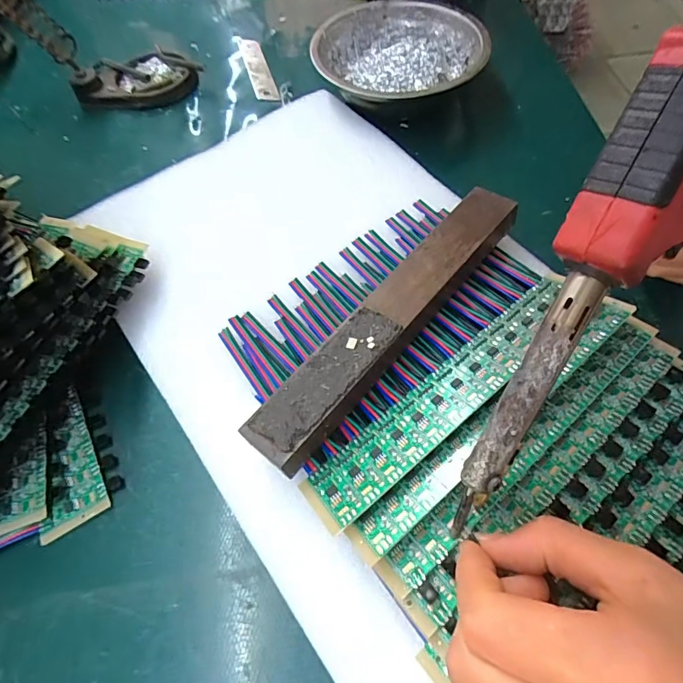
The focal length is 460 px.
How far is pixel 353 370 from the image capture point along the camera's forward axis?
21.0 centimetres

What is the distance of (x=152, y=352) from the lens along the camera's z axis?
258 millimetres

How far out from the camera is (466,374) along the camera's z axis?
0.691 ft

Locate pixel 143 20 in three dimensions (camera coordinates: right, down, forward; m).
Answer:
(-0.222, -0.365, 0.536)

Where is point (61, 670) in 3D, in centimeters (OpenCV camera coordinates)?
(-11.3, 13.4, 20.4)

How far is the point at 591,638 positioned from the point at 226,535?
0.517ft

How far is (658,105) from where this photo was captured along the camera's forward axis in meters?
0.135

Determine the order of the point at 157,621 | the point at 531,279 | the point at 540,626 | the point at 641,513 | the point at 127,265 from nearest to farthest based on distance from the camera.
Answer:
1. the point at 540,626
2. the point at 641,513
3. the point at 157,621
4. the point at 531,279
5. the point at 127,265

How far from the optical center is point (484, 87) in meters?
0.351

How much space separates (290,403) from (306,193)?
0.148 meters

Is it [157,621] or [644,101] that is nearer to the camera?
[644,101]

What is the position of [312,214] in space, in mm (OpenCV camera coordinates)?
(-16, -78, 283)

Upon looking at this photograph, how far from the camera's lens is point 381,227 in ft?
0.912

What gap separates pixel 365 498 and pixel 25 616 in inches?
6.17

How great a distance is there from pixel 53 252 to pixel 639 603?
0.266 metres

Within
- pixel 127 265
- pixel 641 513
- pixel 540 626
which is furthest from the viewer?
pixel 127 265

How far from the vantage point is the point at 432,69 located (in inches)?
13.42

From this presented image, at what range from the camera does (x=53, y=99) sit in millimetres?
412

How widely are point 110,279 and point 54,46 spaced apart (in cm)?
24.7

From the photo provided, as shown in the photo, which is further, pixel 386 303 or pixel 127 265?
pixel 127 265

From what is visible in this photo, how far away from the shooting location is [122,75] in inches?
15.82

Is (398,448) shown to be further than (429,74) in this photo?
No
